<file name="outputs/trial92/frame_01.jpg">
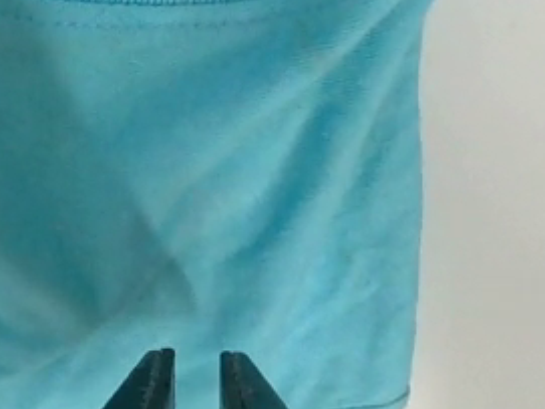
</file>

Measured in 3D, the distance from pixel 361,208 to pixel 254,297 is 1.1 inches.
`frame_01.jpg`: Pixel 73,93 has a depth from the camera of 5.1 inches.
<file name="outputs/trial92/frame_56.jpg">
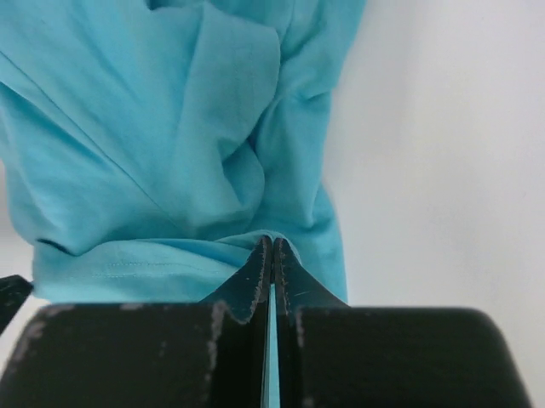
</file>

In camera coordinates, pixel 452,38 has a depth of 6.5 inches.
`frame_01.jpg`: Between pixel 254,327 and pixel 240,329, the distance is 0.1 inches.
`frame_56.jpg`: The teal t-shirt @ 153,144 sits 7.1 inches from the camera.
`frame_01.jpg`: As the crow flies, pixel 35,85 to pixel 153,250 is 1.5 inches.
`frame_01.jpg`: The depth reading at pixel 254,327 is 6.5 inches.
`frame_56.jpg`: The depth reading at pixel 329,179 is 7.5 inches.
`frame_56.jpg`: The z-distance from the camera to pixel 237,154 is 6.8 inches.
